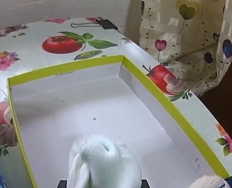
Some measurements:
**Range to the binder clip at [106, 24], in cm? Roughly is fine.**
41 centimetres

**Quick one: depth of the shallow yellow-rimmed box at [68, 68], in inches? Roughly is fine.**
9 inches

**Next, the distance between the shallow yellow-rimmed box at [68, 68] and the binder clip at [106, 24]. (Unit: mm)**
232 millimetres

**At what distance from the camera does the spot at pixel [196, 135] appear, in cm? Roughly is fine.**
18 centimetres

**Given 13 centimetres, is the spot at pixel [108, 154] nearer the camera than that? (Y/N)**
Y

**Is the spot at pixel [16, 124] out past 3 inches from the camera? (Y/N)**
Y

